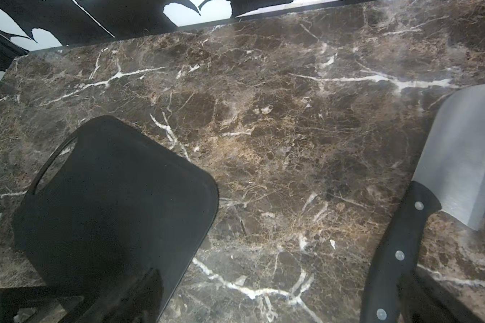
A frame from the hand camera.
Prompt: Please estimate the fingertips' distance from the knife.
Response: Approx. 20.8 cm

